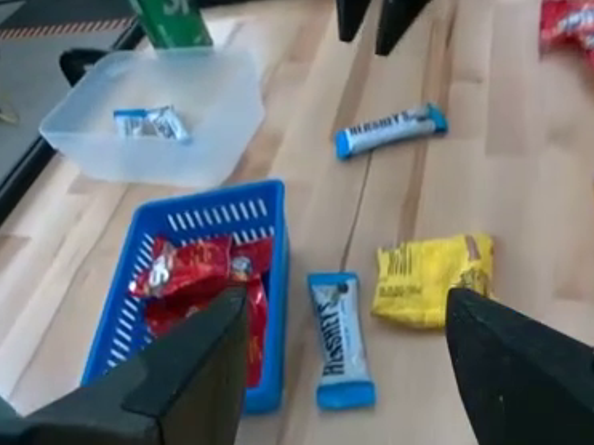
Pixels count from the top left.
Of the surface at (x=277, y=162) and the surface at (x=332, y=280), the one with the larger depth is the surface at (x=277, y=162).
Of the surface at (x=176, y=92) and the surface at (x=135, y=388), the one with the larger depth is the surface at (x=176, y=92).
Of the surface at (x=108, y=258) and the surface at (x=90, y=37), the one with the larger depth is the surface at (x=90, y=37).
Between the surface at (x=176, y=92) and the surface at (x=108, y=258), the distance is 20.0 cm.
The surface at (x=21, y=82) appears at a camera distance of 289.0 cm.
In the real scene, the surface at (x=332, y=280) and the surface at (x=135, y=388) are separated by 28.3 cm, point to point.
